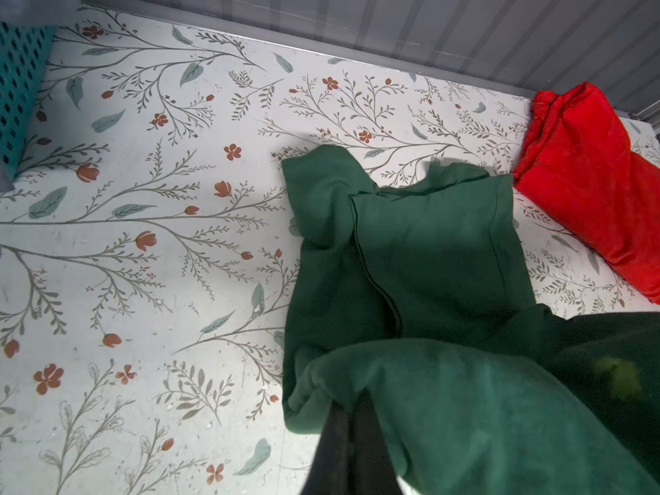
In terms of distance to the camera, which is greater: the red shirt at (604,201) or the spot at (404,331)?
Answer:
The farther one is the red shirt at (604,201).
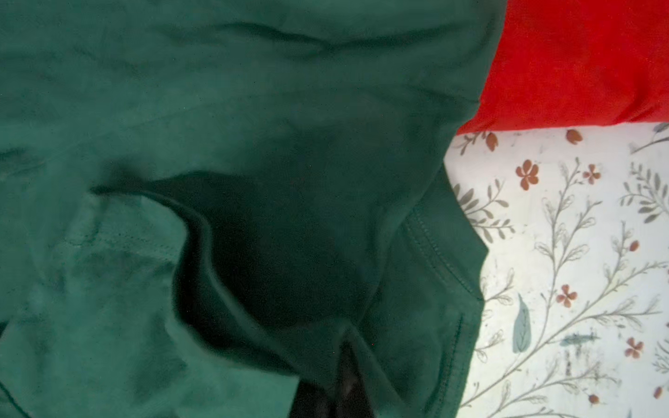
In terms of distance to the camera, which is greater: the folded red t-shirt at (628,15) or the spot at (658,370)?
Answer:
The farther one is the spot at (658,370).
